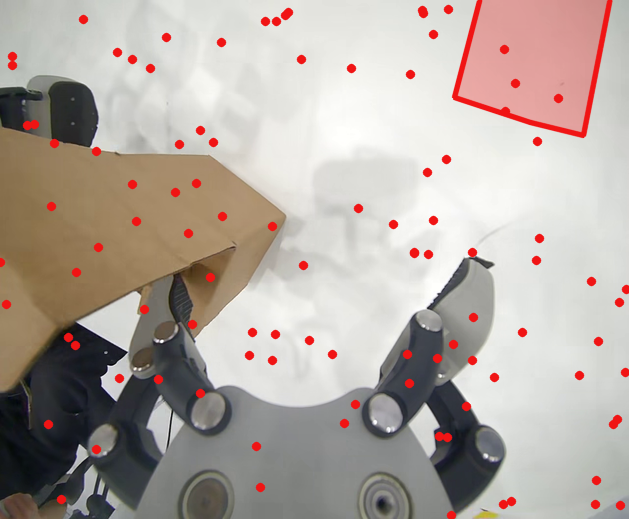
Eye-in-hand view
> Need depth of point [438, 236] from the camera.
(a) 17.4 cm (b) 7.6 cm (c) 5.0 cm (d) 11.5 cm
a
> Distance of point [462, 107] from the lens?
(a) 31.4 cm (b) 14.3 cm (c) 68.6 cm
b
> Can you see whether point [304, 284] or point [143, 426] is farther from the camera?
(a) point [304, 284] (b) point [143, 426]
a
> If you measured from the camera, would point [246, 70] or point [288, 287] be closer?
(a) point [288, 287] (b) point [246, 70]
b
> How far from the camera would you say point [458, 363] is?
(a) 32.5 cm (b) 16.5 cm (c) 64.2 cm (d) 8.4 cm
d
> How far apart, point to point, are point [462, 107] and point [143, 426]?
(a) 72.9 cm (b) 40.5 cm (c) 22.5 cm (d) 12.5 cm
c
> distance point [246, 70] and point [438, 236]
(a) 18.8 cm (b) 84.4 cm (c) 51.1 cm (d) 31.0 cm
a
